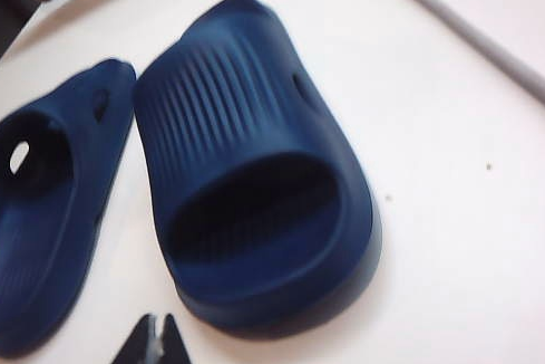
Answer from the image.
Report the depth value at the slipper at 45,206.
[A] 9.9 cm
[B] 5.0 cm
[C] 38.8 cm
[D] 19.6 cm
C
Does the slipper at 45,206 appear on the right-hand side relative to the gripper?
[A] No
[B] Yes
A
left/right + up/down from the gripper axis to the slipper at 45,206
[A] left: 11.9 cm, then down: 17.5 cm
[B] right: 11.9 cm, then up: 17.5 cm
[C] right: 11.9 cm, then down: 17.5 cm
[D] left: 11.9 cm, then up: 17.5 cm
A
